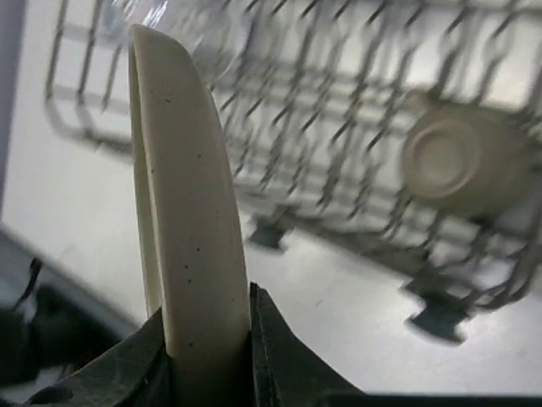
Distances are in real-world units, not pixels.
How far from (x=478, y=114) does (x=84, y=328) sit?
19.14 inches

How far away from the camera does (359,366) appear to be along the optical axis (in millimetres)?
389

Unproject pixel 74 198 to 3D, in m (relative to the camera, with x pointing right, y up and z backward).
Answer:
(-0.242, 0.006, -0.635)

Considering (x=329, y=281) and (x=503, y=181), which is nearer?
(x=503, y=181)

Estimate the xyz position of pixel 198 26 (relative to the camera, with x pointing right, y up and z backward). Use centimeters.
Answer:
(-6.6, 16.1, -48.4)

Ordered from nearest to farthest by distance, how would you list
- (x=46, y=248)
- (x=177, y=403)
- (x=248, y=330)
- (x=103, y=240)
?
(x=177, y=403) < (x=248, y=330) < (x=103, y=240) < (x=46, y=248)

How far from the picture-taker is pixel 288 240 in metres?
0.431

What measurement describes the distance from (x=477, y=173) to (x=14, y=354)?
465 millimetres

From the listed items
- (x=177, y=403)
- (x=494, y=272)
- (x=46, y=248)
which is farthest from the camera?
(x=46, y=248)

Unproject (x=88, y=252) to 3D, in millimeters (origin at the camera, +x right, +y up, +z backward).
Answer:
(-217, -58, -613)

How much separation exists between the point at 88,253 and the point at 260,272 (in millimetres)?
265

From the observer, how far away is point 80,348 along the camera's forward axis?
585 millimetres

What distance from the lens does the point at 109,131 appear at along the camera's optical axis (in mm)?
588

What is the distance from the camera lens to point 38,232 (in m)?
0.692

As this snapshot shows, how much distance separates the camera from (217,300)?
0.100m

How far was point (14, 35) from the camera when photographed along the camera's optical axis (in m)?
0.752

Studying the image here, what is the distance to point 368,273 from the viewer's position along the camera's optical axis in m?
0.386

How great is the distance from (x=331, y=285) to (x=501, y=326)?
0.124 meters

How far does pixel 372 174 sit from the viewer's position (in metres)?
0.383

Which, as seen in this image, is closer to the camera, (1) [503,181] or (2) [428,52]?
(1) [503,181]

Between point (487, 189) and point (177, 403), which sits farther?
point (487, 189)

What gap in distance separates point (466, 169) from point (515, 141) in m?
0.037

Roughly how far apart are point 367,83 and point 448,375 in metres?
0.209
